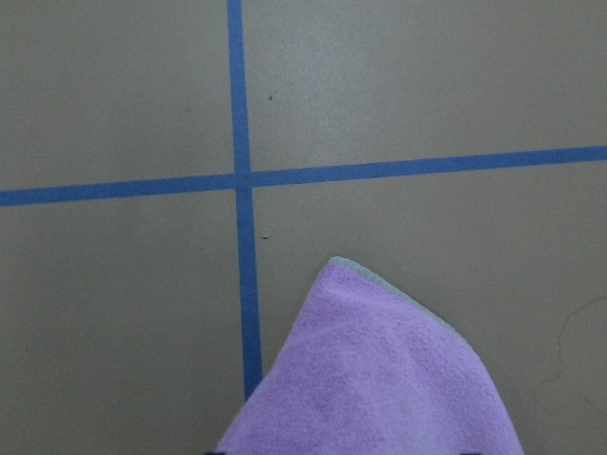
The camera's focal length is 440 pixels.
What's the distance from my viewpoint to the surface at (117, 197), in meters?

about 0.26 m

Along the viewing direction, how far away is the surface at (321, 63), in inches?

about 12 in

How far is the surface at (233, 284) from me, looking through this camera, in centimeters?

about 25 cm

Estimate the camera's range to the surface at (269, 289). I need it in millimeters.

about 250 mm

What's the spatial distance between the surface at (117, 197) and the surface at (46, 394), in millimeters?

about 113 mm

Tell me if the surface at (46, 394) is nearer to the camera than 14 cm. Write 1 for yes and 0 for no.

0

